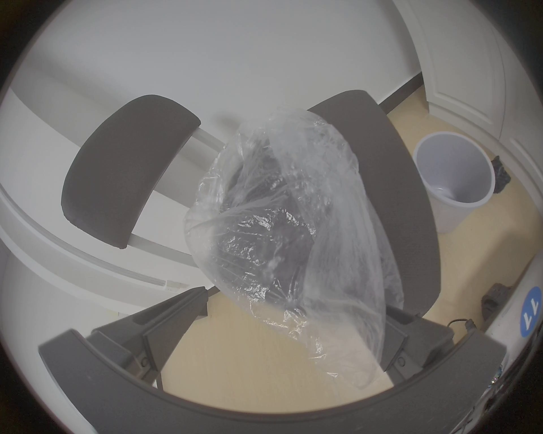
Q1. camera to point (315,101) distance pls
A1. roughly 51.4 centimeters

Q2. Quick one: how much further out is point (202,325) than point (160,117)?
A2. roughly 65.3 centimeters

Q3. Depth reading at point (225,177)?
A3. roughly 29.4 centimeters

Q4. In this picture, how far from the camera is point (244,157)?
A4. roughly 29.2 centimeters

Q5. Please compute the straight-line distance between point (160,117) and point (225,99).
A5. roughly 28.5 centimeters

